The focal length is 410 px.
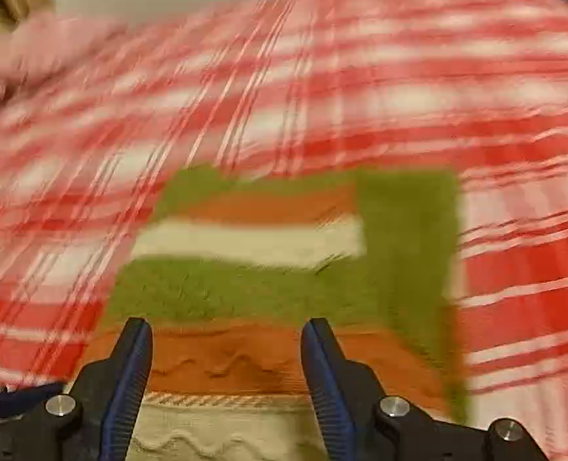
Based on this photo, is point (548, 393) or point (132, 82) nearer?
point (548, 393)

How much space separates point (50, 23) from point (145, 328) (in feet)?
4.844

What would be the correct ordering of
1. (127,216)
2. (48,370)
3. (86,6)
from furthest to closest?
(86,6) → (127,216) → (48,370)

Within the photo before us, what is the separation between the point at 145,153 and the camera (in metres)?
0.464

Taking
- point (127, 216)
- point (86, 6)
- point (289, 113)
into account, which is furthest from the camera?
point (86, 6)

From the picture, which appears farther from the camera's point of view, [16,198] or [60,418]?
[16,198]

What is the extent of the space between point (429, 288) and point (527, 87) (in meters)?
0.344

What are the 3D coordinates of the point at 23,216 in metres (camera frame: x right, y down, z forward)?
(-0.314, -0.017, 0.416)

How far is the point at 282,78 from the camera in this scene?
535 mm

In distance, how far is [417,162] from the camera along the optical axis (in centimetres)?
33.3

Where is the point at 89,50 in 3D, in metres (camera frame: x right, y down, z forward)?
(-0.607, -0.583, 1.093)

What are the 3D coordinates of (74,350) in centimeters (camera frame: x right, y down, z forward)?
(-15.1, 9.0, 25.9)

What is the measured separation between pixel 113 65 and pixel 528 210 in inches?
36.89

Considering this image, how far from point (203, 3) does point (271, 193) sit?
1.816 metres

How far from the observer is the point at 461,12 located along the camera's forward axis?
64.8 centimetres

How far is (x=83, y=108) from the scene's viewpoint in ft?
2.175

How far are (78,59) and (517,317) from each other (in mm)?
1272

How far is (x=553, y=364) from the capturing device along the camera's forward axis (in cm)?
17.9

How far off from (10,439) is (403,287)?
199mm

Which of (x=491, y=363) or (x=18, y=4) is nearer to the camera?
(x=491, y=363)

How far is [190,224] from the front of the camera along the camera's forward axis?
0.269m

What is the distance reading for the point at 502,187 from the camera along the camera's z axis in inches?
11.49

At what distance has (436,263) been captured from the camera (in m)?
0.228
